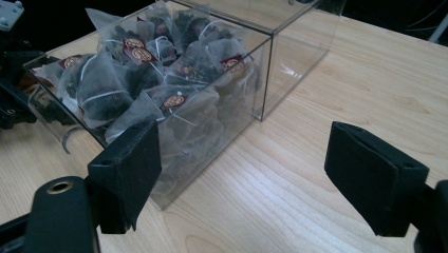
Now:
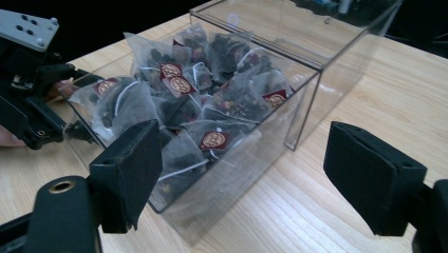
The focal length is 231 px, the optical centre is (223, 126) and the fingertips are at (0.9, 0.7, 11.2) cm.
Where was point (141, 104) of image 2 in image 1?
[104, 72]
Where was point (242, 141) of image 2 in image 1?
[196, 97]
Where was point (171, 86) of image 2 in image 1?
[133, 56]
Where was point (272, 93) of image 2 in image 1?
[228, 58]
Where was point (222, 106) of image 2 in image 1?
[182, 72]
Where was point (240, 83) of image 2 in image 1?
[196, 49]
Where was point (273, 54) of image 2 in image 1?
[231, 25]
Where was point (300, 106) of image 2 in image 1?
[260, 74]
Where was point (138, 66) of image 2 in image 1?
[102, 41]
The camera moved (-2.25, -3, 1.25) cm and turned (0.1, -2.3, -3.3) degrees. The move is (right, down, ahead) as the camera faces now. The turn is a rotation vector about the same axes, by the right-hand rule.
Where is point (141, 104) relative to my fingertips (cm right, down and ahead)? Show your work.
Match in image 1: (104, 72)
Lens distortion: small
Corrected for the turn = (104, 72) rotated by (-0.1, 2.3, 3.3) degrees = (119, 67)
Disparity in y = 67 - 104 = -37 px
Pixels from centre = 67 - 126 = -59 px
Depth = (focal length · move down - pixels from centre · move ahead) / disparity = (231 · (-3) - (-59) · 1.25) / (-37) = (-693 - (-73.75)) / (-37) = -619.25 / (-37) = 16.7 cm
Right of the camera = (x - centre x) · depth / focal length = (141 - 223) · 16.7 / 231 = -5.9 cm
Down from the camera = (y - centre y) · depth / focal length = (104 - 126) · 16.7 / 231 = -1.6 cm
Offset = (right, down, depth) - fingertips = (-5.9, -1.6, 16.7) - (0.9, 0.7, 11.2) = (-6.8, -2.3, 5.5) cm
If I closed now, would that point be between the fingertips? no
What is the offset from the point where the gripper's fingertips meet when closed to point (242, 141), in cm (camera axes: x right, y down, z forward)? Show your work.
Match in image 1: (196, 97)
Lens distortion: small
Corrected for the turn = (196, 97) rotated by (-0.1, 2.3, 3.3) degrees = (207, 96)
Disparity in y = 96 - 141 = -45 px
Pixels from centre = 96 - 126 = -30 px
Depth = (focal length · move down - pixels from centre · move ahead) / disparity = (231 · (-3) - (-30) · 1.25) / (-45) = (-693 - (-37.5)) / (-45) = -655.5 / (-45) = 14.6 cm
Right of the camera = (x - centre x) · depth / focal length = (242 - 223) · 14.6 / 231 = 1.2 cm
Down from the camera = (y - centre y) · depth / focal length = (141 - 126) · 14.6 / 231 = 0.9 cm
Offset = (right, down, depth) - fingertips = (1.2, 0.9, 14.6) - (0.9, 0.7, 11.2) = (0.3, 0.2, 3.4) cm
If I closed now, would that point be between the fingertips? no
